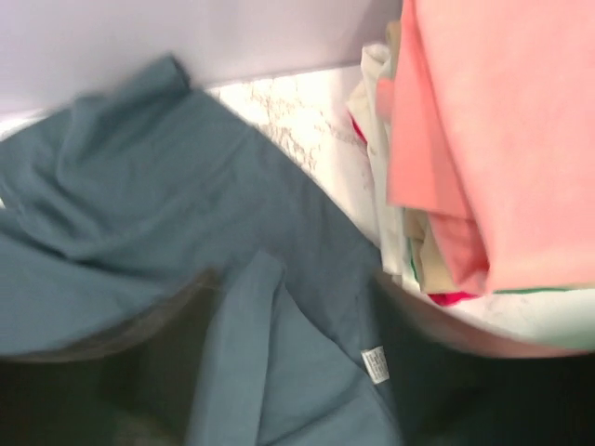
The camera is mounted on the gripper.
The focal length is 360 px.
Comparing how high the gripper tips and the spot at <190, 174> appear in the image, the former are lower.
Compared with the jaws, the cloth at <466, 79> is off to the right.
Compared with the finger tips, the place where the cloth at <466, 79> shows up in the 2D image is higher.
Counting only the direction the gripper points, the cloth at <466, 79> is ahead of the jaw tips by 5.3 in.
